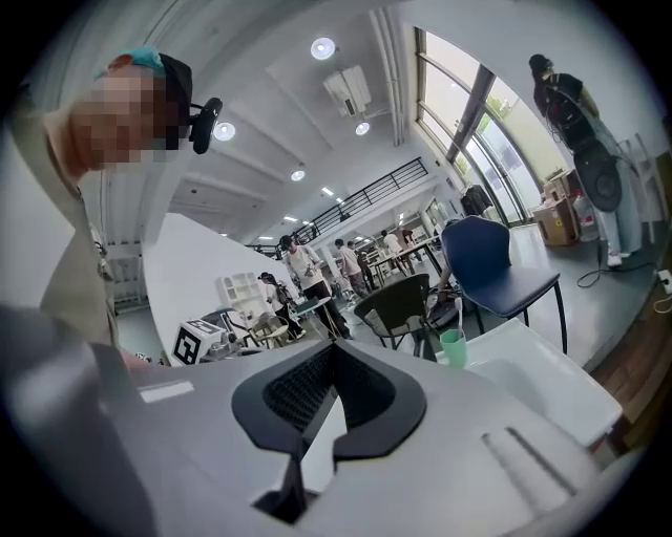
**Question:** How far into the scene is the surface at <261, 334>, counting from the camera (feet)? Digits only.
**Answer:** 7.9

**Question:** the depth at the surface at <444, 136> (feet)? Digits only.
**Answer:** 10.8

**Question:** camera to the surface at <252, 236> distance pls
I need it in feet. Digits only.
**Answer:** 21.6

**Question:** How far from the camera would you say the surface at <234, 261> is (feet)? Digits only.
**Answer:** 11.8

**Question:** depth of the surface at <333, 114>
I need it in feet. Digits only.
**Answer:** 11.9

